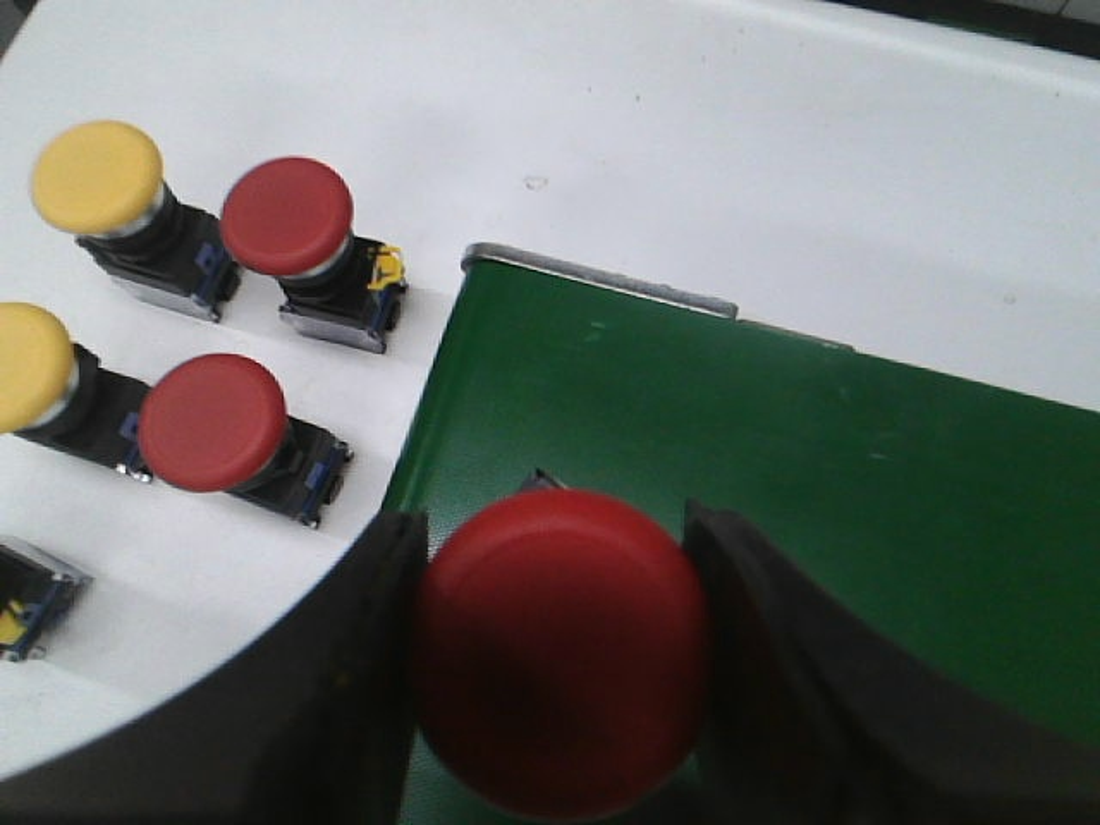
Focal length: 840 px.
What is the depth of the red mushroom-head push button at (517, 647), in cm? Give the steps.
Actual span: about 3.6 cm
Edges: (413, 647), (705, 647)
Span in the image = 705 - 413 = 292 px
Distance = focal length * actual span / span in the image = 840 * 3.6 / 292 = 10.4 cm
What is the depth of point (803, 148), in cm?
33.3
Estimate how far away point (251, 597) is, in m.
0.276
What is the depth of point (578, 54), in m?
0.350
